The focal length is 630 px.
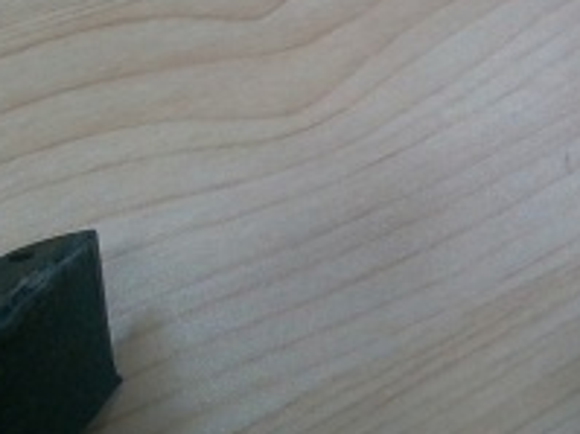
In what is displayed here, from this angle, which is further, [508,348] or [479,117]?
[479,117]

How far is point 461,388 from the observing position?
0.308 ft

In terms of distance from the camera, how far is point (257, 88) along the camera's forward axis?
123 millimetres

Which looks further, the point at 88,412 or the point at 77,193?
the point at 77,193

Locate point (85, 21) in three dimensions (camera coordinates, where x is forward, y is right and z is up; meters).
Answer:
(0.134, -0.041, 0.040)

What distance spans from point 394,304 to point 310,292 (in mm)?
14

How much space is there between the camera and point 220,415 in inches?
3.75

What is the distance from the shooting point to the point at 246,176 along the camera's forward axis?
11.4cm

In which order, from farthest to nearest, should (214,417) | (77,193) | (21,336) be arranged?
(77,193) → (214,417) → (21,336)

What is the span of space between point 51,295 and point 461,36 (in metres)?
0.092

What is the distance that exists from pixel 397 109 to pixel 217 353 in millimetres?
56

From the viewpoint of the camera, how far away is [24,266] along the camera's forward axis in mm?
79

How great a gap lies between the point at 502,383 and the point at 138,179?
0.233 ft

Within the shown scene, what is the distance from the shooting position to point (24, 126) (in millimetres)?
123

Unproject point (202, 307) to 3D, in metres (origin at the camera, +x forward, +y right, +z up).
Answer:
(0.104, -0.014, -0.015)

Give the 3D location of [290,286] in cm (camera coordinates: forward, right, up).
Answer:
(10.4, 0.0, -1.2)

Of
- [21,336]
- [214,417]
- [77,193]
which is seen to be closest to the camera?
[21,336]

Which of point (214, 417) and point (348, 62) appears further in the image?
point (348, 62)

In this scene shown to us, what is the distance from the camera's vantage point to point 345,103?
12.0 cm

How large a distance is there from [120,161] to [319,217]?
38mm

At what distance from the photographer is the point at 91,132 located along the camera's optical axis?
0.397ft

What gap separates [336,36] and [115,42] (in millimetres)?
44

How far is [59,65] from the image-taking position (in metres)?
0.129
